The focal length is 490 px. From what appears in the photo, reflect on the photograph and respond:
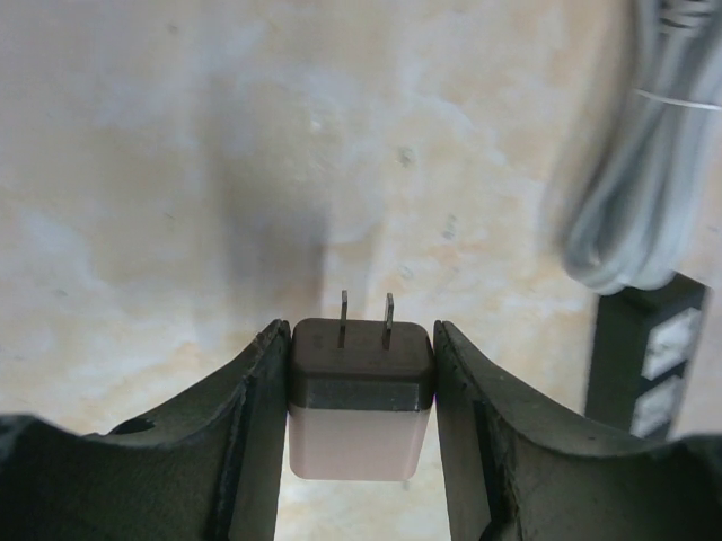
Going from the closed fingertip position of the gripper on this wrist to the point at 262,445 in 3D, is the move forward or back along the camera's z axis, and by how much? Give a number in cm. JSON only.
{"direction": "back", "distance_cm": 5.0}

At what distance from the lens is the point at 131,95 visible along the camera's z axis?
0.128 metres

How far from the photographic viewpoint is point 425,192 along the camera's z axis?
0.182 metres

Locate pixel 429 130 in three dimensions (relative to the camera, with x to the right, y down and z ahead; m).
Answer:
(0.024, -0.050, 0.172)

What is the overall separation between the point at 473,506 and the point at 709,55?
0.569 feet

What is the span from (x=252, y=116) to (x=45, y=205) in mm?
61

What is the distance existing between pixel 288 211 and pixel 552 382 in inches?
7.70

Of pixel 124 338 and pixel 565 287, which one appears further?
pixel 565 287

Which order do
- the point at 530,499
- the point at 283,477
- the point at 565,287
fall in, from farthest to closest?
the point at 565,287, the point at 283,477, the point at 530,499

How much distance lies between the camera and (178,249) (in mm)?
151

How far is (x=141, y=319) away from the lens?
0.155 m

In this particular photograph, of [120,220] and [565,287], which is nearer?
[120,220]

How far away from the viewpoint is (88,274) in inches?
5.58

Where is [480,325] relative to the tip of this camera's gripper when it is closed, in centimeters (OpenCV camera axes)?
(5.5, 0.6, 7.9)

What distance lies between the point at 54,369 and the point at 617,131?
235mm

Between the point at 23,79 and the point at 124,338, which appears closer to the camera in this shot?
the point at 23,79

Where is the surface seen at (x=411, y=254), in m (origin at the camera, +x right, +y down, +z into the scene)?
(0.020, -0.006, 0.192)

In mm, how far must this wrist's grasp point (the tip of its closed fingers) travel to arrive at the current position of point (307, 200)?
48

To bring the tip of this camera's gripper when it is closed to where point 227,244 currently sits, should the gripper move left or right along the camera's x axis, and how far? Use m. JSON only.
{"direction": "left", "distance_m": 0.044}

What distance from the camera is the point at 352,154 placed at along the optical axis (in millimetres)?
163

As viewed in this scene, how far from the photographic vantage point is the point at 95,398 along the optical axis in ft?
0.521

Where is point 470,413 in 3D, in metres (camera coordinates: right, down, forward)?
(0.021, 0.028, 0.094)

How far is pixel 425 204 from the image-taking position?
185mm

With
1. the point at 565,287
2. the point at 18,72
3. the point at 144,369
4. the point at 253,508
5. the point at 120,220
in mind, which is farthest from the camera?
the point at 565,287

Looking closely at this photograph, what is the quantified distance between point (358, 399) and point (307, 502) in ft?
0.408

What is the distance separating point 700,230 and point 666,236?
0.115m

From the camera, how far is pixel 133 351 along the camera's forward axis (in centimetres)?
15.8
